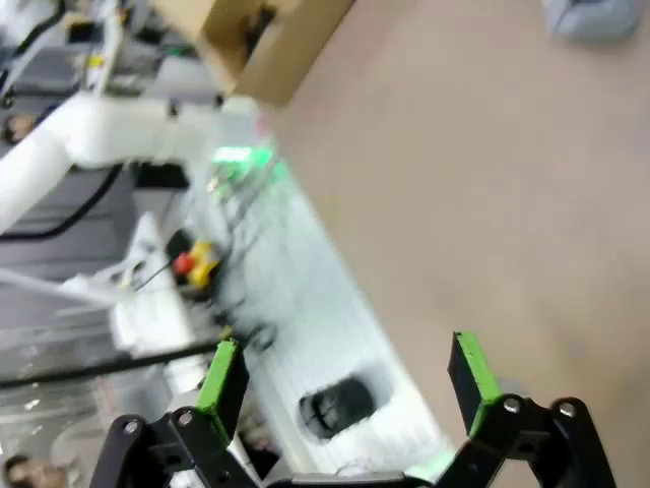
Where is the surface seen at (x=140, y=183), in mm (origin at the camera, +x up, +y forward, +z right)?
(416, 2031, -1109)

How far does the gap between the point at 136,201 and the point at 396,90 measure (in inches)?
148.61

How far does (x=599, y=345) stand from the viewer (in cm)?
23.0

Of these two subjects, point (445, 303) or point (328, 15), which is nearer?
point (445, 303)

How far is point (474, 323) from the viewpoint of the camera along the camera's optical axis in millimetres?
311

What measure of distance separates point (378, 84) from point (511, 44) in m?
0.151

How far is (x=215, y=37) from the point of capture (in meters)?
0.501

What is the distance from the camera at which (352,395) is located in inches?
21.56

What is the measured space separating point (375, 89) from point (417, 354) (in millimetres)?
279

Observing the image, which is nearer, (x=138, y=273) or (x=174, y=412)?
(x=174, y=412)

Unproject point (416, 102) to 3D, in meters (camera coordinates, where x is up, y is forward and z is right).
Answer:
(0.147, 0.337, 0.091)

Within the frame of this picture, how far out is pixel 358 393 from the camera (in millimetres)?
554

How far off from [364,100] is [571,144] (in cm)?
22.4

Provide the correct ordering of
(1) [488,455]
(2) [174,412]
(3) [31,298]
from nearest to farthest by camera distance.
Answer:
(1) [488,455]
(2) [174,412]
(3) [31,298]

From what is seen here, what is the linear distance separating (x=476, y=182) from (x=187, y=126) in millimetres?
552

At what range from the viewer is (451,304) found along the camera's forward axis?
0.326 m

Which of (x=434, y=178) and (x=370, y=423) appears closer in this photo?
(x=434, y=178)

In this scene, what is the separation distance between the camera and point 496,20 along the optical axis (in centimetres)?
26.6

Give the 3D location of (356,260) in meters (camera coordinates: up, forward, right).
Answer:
(-0.009, 0.404, 0.035)

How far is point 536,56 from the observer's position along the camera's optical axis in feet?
0.813

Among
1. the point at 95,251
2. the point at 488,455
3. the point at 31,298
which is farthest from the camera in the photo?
the point at 95,251

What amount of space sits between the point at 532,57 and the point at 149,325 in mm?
1046

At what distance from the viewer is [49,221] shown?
2.769 metres
